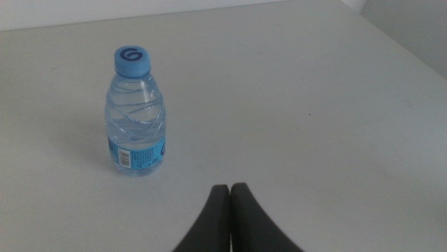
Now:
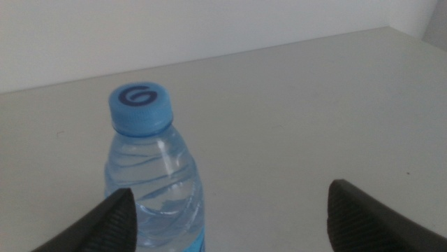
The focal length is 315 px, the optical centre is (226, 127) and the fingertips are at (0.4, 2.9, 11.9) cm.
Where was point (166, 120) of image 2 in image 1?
[146, 70]
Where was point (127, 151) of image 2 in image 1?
[122, 85]
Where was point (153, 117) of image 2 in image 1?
[139, 68]
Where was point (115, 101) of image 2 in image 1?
[118, 56]
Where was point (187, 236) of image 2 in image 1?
[155, 137]
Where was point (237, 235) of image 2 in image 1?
[187, 144]
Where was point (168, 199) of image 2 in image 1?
[145, 115]
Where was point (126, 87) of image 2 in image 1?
[124, 48]
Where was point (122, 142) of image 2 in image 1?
[120, 80]
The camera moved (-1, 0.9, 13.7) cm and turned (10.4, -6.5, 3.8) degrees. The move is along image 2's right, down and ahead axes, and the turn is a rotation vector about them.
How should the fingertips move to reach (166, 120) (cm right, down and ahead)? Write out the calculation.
Same point in image 1: (146, 70)
Lens distortion: small, but there's too little parallax to triangulate reliably
Depth ≈ 16.1 cm
Right of the camera = (x − centre x) × depth ÷ focal length = (166 − 226) × 16.1 ÷ 315 = -3.1 cm
Down from the camera = (y − centre y) × depth ÷ focal length = (120 − 127) × 16.1 ÷ 315 = -0.4 cm
Offset = (right, down, depth) − fingertips = (-3.1, -0.4, 16.1) − (0.4, 2.9, 11.9) = (-3.5, -3.3, 4.2) cm
Between the fingers? no
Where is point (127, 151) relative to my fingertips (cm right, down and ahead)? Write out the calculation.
Same point in image 1: (122, 85)
Lens distortion: small
Corrected for the turn = (122, 85) rotated by (-10.4, 6.5, -3.8) degrees = (160, 148)
Shift in x = 160 − 127 = 33 px
Pixels from centre = 160 − 226 = -66 px
Depth = (focal length × move right − pixels from centre × move ahead) ÷ shift = (315 × (-1) − (-66) × 13.7) ÷ 33 = (-315 − (-904.2)) ÷ 33 = 589.2 ÷ 33 = 17.9 cm
Right of the camera = (x − centre x) × depth ÷ focal length = (127 − 226) × 17.9 ÷ 315 = -5.6 cm
Down from the camera = (y − centre y) × depth ÷ focal length = (151 − 127) × 17.9 ÷ 315 = 1.4 cm
Offset = (right, down, depth) − fingertips = (-5.6, 1.4, 17.9) − (0.4, 2.9, 11.9) = (-6.0, -1.5, 6.0) cm
Between the fingers? no
